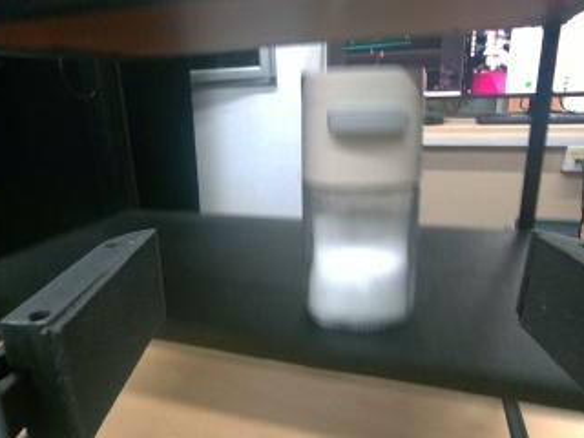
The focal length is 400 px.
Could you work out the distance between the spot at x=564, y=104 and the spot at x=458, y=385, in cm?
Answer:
roughly 181.8 centimetres
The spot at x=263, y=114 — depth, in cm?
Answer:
159.8 centimetres, roughly.
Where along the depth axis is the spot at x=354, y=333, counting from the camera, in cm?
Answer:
Estimated at 18.4 centimetres.
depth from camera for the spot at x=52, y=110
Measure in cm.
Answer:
Around 144.2 centimetres.
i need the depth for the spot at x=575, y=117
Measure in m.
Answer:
Approximately 1.424 metres.
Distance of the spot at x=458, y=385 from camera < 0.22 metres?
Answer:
Yes
